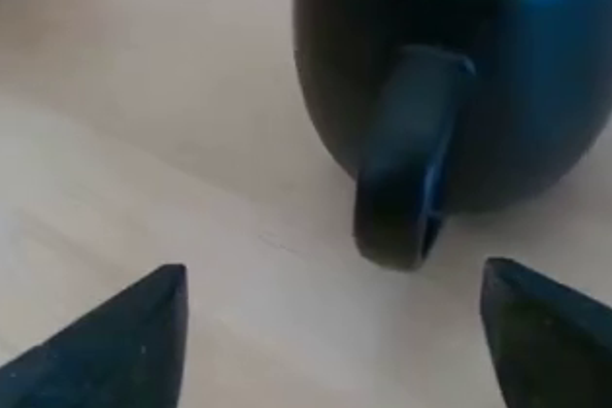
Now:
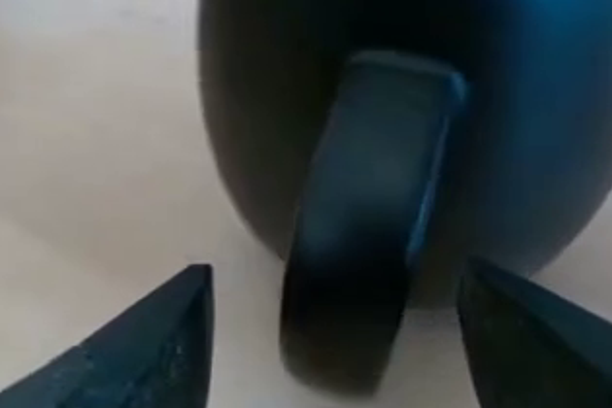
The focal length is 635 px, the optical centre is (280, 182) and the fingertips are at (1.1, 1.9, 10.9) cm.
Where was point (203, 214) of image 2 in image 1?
[301, 146]
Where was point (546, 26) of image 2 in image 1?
[535, 30]
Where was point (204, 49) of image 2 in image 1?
[297, 28]
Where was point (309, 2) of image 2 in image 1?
[369, 9]
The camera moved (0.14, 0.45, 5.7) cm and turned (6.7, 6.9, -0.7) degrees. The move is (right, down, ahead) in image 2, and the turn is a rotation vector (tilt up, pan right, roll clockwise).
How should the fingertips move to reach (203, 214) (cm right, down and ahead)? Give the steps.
Same point in image 1: (301, 146)
Lens distortion: small, but the shift is too small to rely on once the turn is undone
Estimated depth: about 20.2 cm
Right of the camera = (x - centre x) * depth / focal length = (203 - 280) * 20.2 / 635 = -2.4 cm
Down from the camera = (y - centre y) * depth / focal length = (214 - 182) * 20.2 / 635 = 1.0 cm
From the fingertips = (right, down, depth) - fingertips = (-2.4, 1.0, 20.2) - (1.1, 1.9, 10.9) = (-3.5, -0.9, 9.3) cm
Between the fingers? no
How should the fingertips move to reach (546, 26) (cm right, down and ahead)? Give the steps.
Same point in image 1: (535, 30)
Lens distortion: small
With the camera's turn undone = (535, 30) rotated by (-6.7, -6.9, 0.7) degrees = (447, 114)
Parallax in x = 447 - 546 = -99 px
Pixels from centre = 447 - 280 = 167 px
Depth = (focal length * move right - pixels from centre * move ahead) / parallax = (635 * 0.14 - 167 * 5.7) / (-99) = (88.9 - 951.9) / (-99) = -863 / (-99) = 8.7 cm
Right of the camera = (x - centre x) * depth / focal length = (546 - 280) * 8.7 / 635 = 3.6 cm
Down from the camera = (y - centre y) * depth / focal length = (26 - 182) * 8.7 / 635 = -2.1 cm
From the fingertips = (right, down, depth) - fingertips = (3.6, -2.1, 8.7) - (1.1, 1.9, 10.9) = (2.5, -4.0, -2.2) cm
Between the fingers? no
